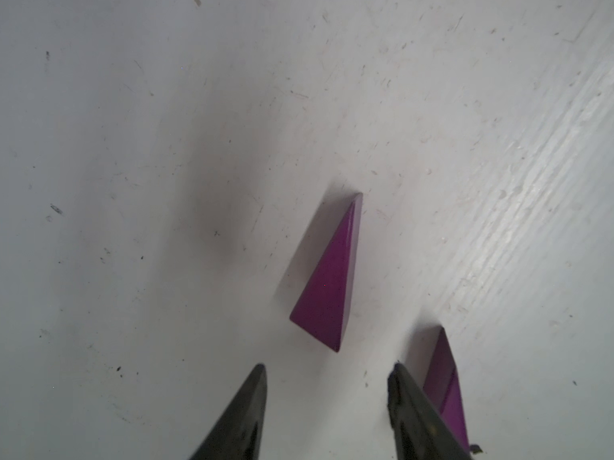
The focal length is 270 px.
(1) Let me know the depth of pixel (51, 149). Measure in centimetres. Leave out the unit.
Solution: 18.5
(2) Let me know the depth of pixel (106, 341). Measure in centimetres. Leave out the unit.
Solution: 20.9
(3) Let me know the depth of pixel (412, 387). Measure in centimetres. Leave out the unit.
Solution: 7.9
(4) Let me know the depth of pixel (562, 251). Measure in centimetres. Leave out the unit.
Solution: 10.9
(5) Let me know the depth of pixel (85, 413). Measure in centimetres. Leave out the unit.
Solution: 23.5
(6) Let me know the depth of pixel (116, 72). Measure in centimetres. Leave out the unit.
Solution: 15.8
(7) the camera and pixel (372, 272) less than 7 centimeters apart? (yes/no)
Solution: No.
